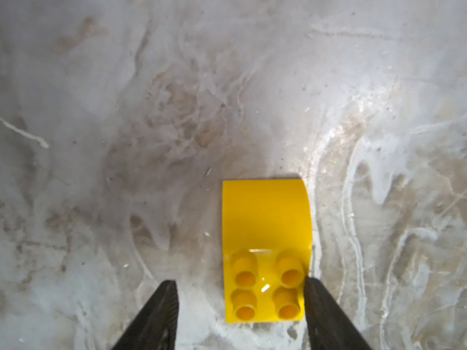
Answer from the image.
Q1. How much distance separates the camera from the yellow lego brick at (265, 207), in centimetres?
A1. Maybe 9.3 centimetres.

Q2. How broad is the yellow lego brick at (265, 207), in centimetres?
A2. The yellow lego brick at (265, 207): about 3.2 centimetres.

